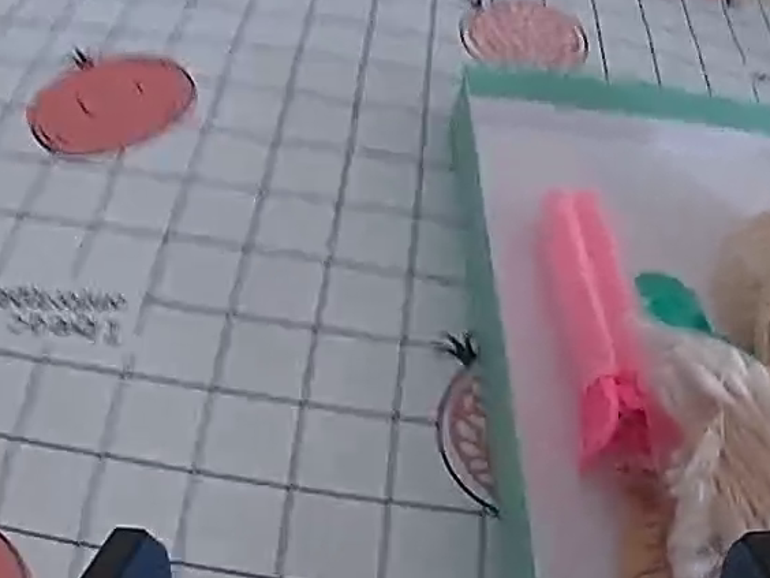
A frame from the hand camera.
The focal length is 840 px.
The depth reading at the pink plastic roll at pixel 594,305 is 27.5 centimetres.
